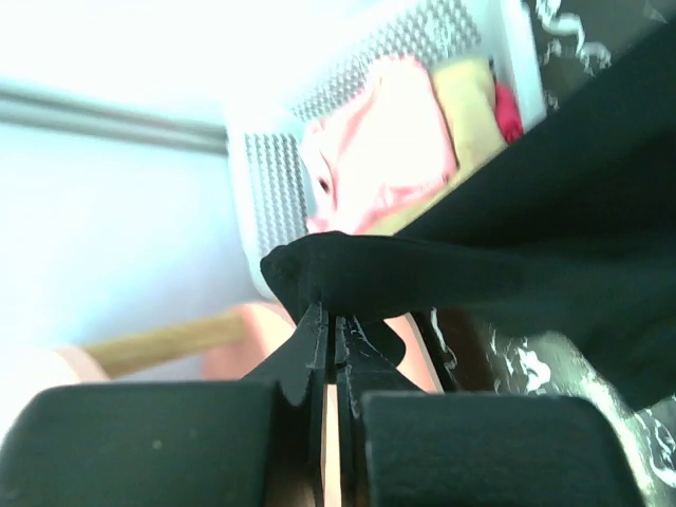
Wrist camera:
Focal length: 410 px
[INFO] farthest of the surface at (457, 380) and the surface at (134, 342): surface at (457, 380)
[INFO] distance camera to the surface at (125, 22) (centimetres): 34.8
[INFO] distance from the surface at (457, 380) to the surface at (336, 271) (centimetres): 39.4
[INFO] the surface at (21, 206)/the surface at (217, 290) closer to camera: surface at (21, 206)
[INFO] the surface at (25, 81) depth (centimetres): 37.4
[INFO] the surface at (336, 271) camera distance (centimetres): 13.4
